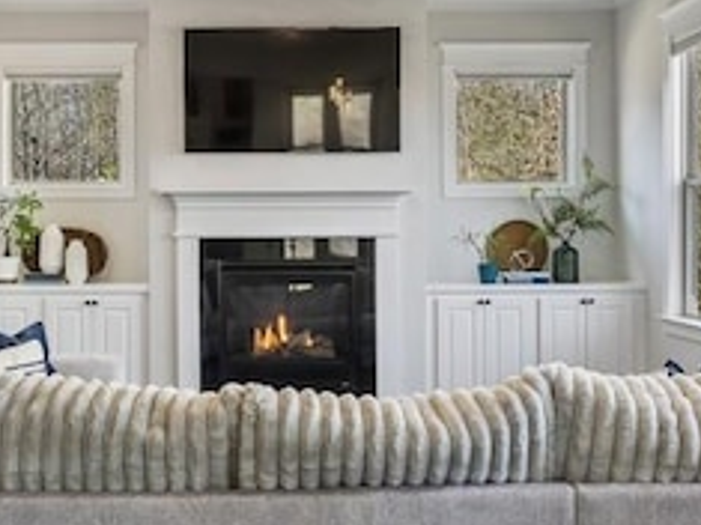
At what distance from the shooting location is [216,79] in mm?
5990

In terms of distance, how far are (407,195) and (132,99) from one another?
6.35 ft

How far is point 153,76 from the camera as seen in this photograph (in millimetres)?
5995

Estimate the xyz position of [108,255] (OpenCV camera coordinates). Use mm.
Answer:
(-1596, -53, 6608)

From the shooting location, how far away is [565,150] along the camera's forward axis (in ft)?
22.1

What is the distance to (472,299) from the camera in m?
6.21

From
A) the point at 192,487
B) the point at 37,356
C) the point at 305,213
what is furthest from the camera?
the point at 305,213

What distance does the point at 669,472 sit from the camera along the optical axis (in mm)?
2310

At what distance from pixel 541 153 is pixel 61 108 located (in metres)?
3.19

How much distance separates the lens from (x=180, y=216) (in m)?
6.03

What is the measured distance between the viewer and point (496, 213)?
6.72 m

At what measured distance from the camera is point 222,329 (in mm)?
6084

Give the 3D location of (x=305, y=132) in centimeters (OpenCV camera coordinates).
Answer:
(-27, -79, 607)

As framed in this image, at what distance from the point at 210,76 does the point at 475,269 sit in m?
2.16

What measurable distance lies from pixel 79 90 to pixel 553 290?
3.31 metres

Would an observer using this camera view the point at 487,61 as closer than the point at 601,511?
No

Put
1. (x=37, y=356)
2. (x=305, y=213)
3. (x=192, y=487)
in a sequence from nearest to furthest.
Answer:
1. (x=192, y=487)
2. (x=37, y=356)
3. (x=305, y=213)

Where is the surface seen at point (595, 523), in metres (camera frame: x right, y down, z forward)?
(0.53, 0.57, 2.26)

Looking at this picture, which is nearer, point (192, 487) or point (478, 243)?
point (192, 487)

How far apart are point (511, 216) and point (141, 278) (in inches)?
97.4

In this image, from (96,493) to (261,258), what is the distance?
3.88 meters

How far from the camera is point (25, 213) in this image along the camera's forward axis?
6.38 meters

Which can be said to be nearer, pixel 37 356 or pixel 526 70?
pixel 37 356
